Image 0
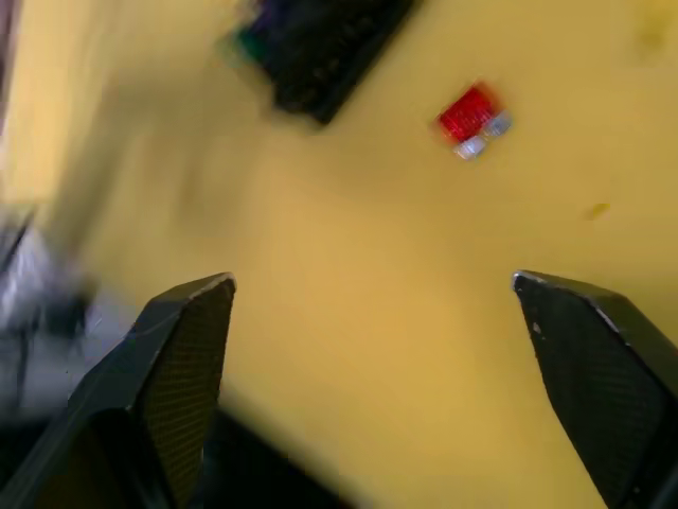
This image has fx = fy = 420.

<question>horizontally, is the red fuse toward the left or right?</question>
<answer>Right.</answer>
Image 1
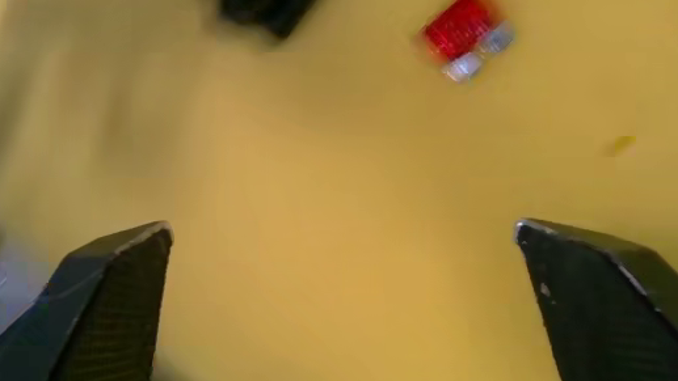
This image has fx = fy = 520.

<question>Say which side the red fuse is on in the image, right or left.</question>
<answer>Right.</answer>
